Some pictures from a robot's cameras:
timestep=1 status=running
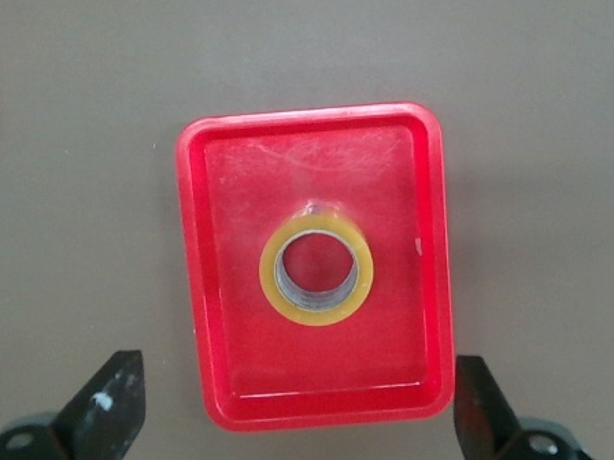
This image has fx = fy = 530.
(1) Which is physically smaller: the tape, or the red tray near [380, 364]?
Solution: the tape
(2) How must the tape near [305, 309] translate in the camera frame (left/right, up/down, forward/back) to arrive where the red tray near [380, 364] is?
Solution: right: 7.8 cm, down: 7.7 cm, forward: 5.9 cm
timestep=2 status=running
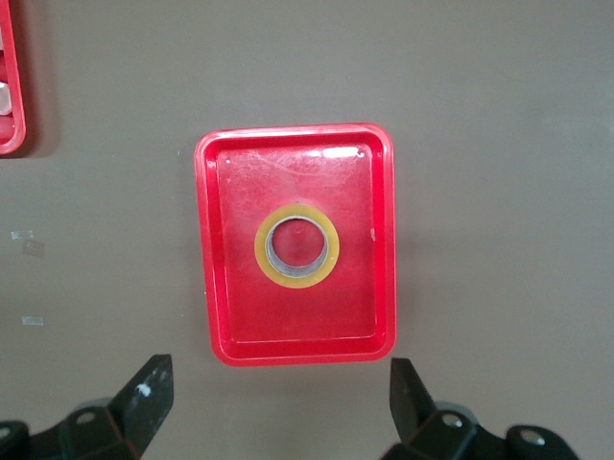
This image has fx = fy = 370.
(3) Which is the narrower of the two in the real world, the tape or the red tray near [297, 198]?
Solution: the tape
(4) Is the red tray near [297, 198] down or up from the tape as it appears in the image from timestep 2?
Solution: up
